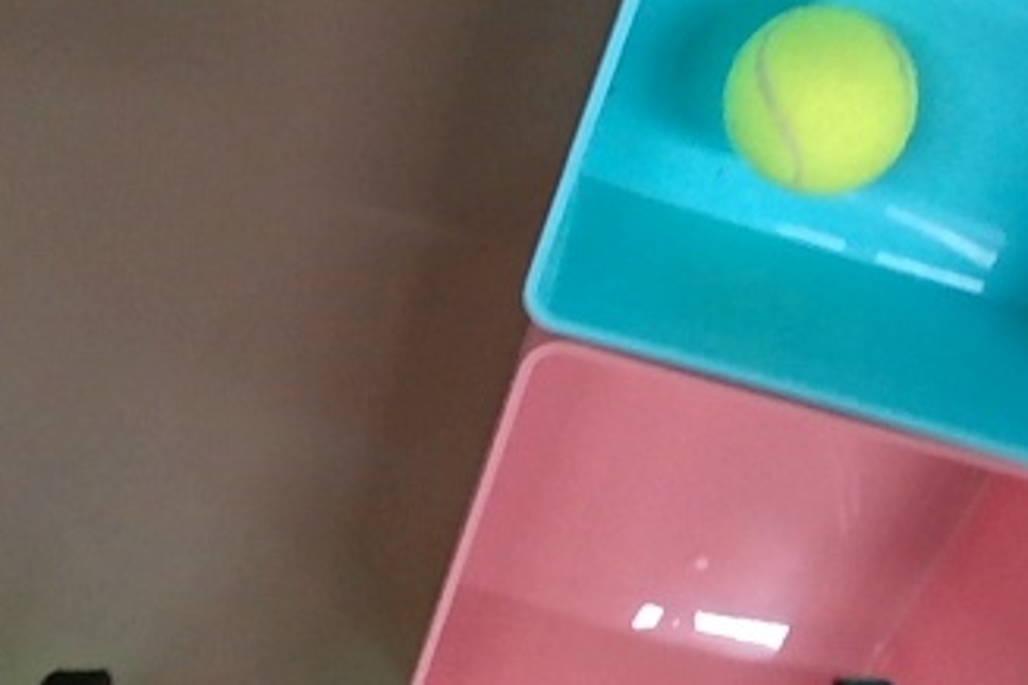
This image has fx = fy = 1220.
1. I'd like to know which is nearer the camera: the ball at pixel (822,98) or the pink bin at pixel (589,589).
The ball, by the look of it.
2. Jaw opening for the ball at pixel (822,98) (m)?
I'd say 0.064 m.
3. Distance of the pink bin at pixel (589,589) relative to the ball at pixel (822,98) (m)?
Roughly 0.293 m.
